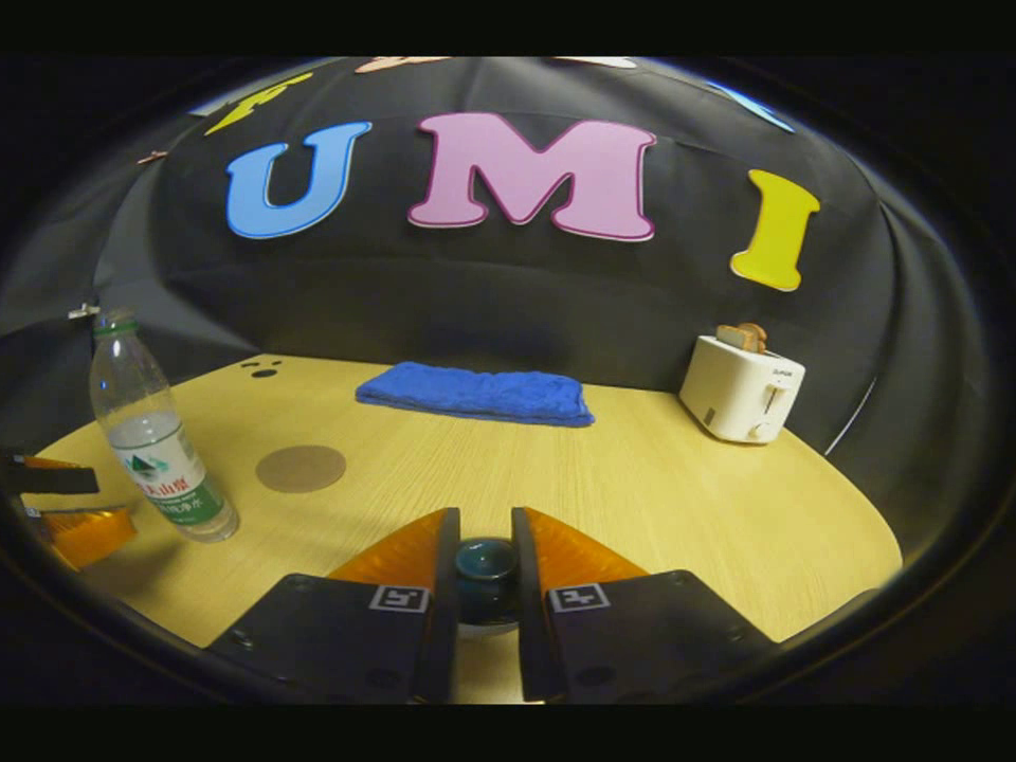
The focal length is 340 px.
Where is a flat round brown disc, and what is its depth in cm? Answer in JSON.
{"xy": [302, 468], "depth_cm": 32.8}
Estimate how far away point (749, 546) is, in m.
0.23
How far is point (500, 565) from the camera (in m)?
0.10
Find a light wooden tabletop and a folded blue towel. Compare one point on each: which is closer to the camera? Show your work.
Light wooden tabletop: pixel (652, 476), depth ~ 36.7 cm
Folded blue towel: pixel (476, 393), depth ~ 54.6 cm
Comparison: 36.7 < 54.6
Closer to the camera: light wooden tabletop
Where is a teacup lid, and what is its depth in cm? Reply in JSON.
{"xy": [485, 565], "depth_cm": 10.5}
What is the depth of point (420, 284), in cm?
57.0
